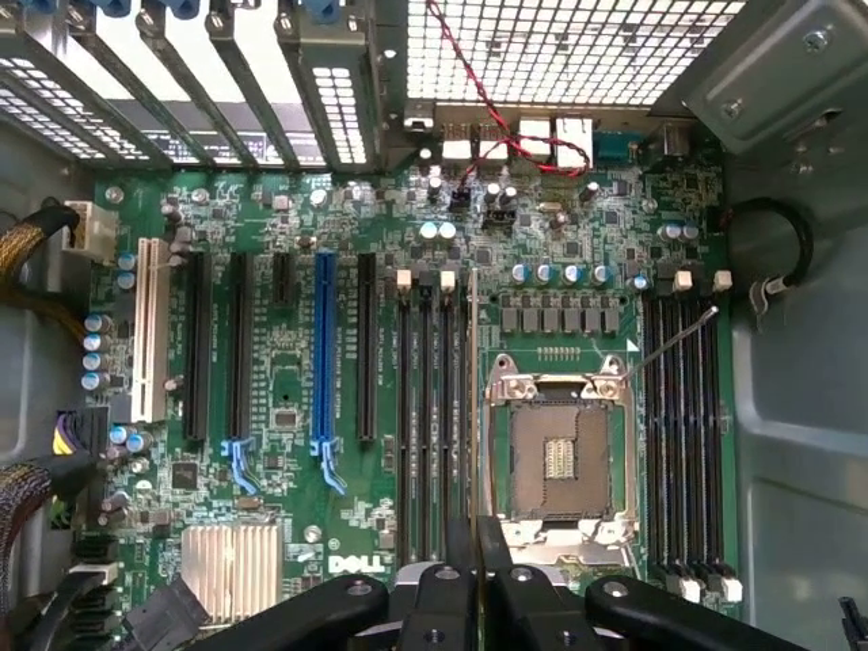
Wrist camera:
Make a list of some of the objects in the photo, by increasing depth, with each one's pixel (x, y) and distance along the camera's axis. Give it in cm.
black cable: [803, 232], 22.3 cm
black cable: [75, 585], 23.3 cm
white PCI slot: [152, 290], 24.8 cm
blue PCI slot: [323, 442], 24.9 cm
silver heatsink: [235, 571], 25.0 cm
black RAM slot: [198, 269], 25.7 cm
black RAM slot: [242, 278], 25.8 cm
black RAM slot: [284, 263], 25.8 cm
black RAM slot: [366, 266], 26.1 cm
black RAM slot: [404, 327], 26.3 cm
green motherboard: [334, 346], 26.4 cm
black RAM slot: [446, 307], 26.4 cm
black RAM slot: [464, 368], 26.6 cm
black RAM slot: [672, 385], 26.6 cm
black RAM slot: [712, 384], 26.8 cm
black RAM slot: [691, 311], 27.0 cm
black RAM slot: [653, 334], 27.0 cm

